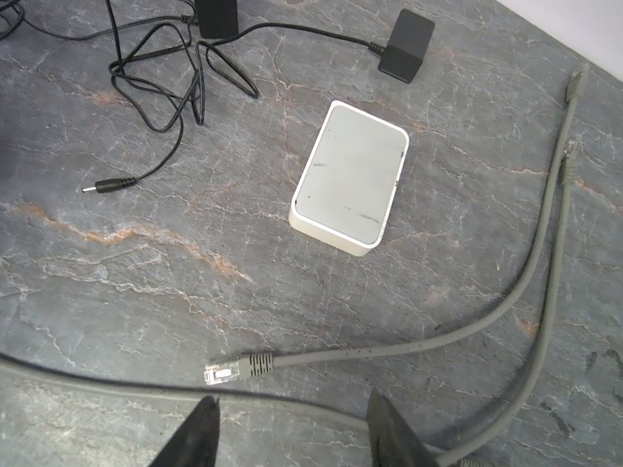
Q1. If the box drawn around the black plug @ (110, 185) is expanded until it covers the black adapter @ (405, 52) too, which vertical edge of the box stays where it was, the right or left one?
A1. left

Q2. Which appears later when sweeping across the photo from right to left, the black adapter or the black plug?
A2. the black plug

